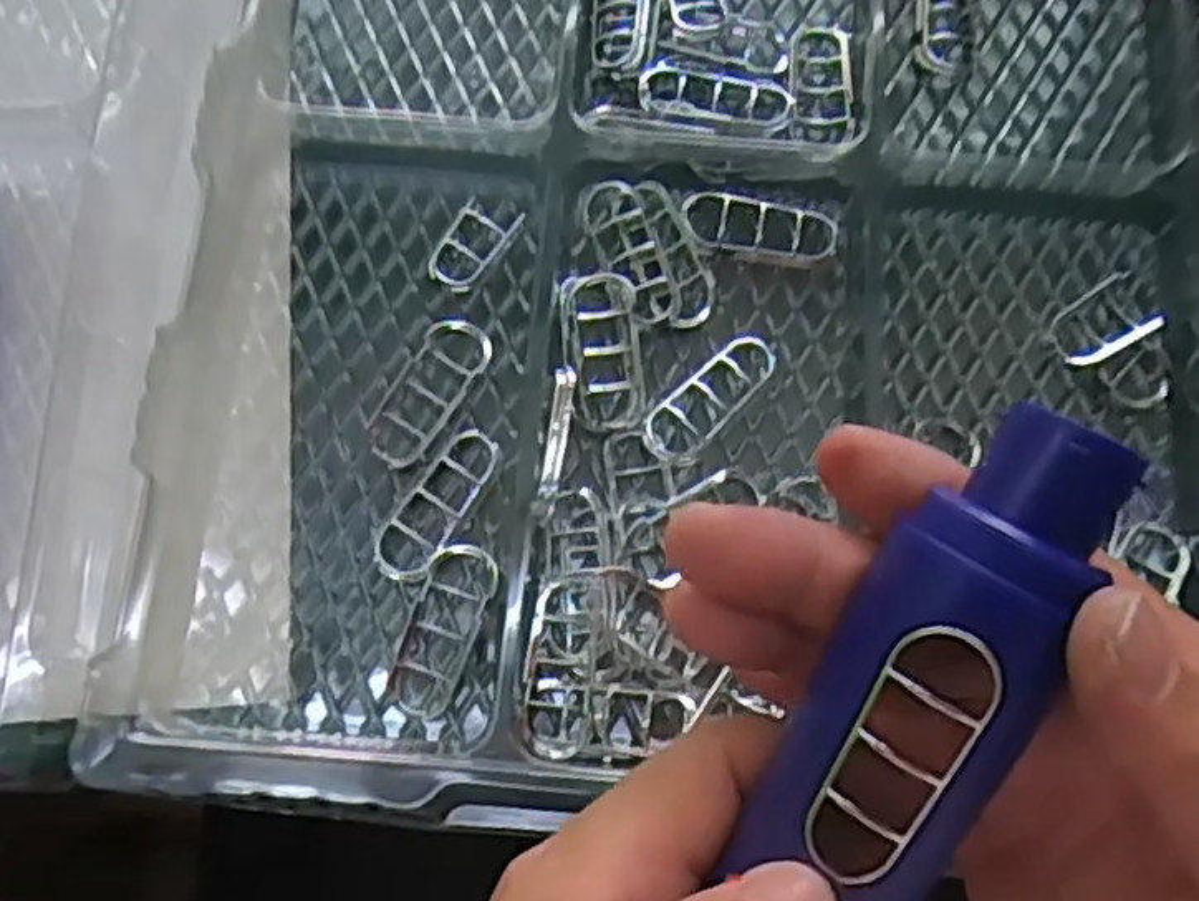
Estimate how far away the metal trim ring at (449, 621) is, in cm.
32.0
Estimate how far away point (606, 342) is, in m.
0.336
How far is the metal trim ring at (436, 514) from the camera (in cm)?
33.1
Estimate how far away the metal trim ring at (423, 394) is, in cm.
34.3
